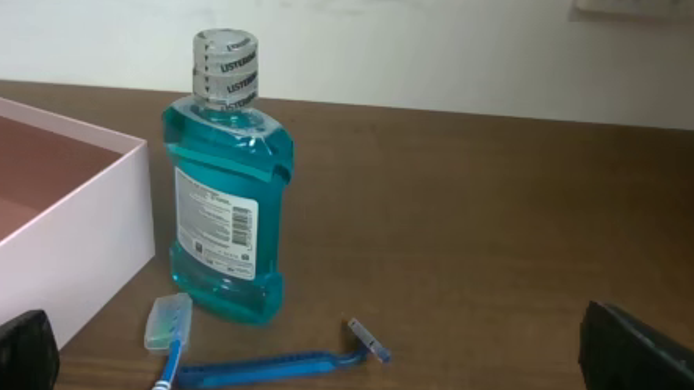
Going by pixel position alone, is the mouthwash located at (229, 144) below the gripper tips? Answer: no
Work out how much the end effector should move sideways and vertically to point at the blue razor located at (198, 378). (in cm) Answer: 5.5 cm to the left and 15.1 cm down
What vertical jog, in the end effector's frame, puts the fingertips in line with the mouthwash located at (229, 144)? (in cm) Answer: 3.1 cm down
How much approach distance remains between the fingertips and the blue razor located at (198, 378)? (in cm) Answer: 12.3 cm
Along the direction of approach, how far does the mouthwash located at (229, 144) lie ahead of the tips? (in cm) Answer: 16.0 cm
